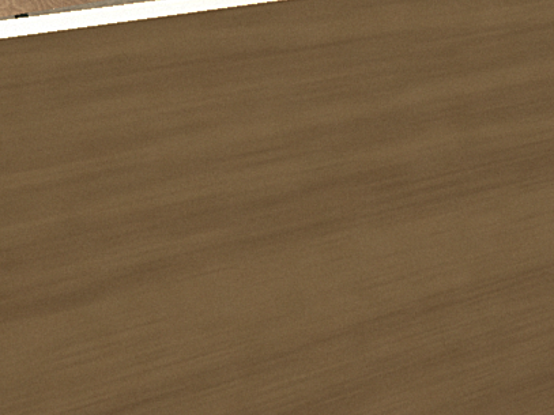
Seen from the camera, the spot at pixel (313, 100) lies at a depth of 27.2 cm.
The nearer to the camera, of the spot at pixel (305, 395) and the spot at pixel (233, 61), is the spot at pixel (233, 61).
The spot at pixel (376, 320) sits 32.0 cm from the camera.
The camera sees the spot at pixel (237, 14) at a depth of 25.1 cm.
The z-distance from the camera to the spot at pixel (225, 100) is 26.2 cm.
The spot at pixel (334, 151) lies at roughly 28.3 cm from the camera.
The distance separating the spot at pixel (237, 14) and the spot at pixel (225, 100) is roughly 2.7 cm.
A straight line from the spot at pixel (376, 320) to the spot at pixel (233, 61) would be 12.0 cm long.
